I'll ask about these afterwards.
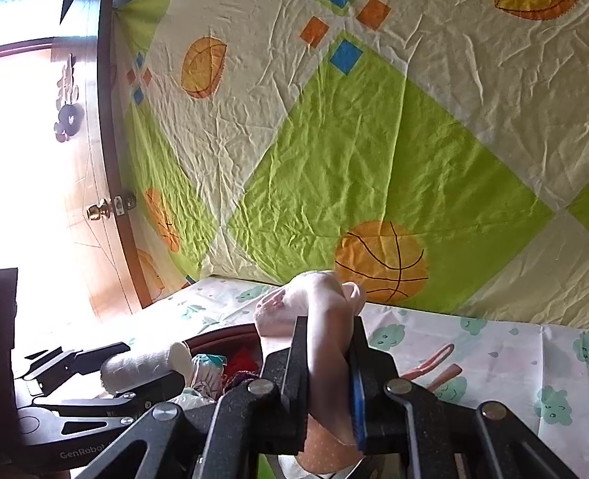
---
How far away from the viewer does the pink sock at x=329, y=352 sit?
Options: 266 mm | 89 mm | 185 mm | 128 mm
89 mm
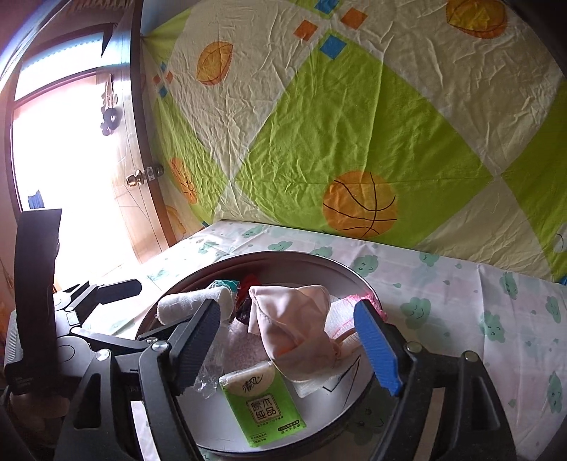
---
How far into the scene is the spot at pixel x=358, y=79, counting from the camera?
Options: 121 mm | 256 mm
256 mm
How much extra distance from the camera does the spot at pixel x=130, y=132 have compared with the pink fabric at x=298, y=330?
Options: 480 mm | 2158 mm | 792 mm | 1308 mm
480 mm
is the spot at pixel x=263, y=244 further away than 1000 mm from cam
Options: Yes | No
No
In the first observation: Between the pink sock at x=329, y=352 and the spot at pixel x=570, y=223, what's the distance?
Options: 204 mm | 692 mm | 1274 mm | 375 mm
375 mm
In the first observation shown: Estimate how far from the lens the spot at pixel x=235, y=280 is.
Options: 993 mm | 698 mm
698 mm
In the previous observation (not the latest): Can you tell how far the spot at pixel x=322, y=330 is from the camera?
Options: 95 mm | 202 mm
95 mm
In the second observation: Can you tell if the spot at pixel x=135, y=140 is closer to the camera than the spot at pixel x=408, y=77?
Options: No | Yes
No
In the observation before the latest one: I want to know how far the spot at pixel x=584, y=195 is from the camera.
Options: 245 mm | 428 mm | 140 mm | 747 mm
245 mm
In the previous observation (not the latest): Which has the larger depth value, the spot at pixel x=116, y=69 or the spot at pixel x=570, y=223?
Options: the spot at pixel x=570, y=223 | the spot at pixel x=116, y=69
the spot at pixel x=116, y=69
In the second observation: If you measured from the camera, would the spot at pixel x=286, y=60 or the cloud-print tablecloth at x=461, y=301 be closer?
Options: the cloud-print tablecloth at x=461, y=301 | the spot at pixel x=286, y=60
the cloud-print tablecloth at x=461, y=301
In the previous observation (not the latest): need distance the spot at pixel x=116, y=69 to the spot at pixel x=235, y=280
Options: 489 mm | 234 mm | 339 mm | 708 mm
708 mm
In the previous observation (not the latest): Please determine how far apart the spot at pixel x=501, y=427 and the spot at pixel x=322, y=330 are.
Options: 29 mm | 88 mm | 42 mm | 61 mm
61 mm
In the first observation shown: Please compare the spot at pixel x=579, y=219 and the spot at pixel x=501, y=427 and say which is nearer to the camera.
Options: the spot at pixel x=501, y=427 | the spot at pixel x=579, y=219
the spot at pixel x=501, y=427
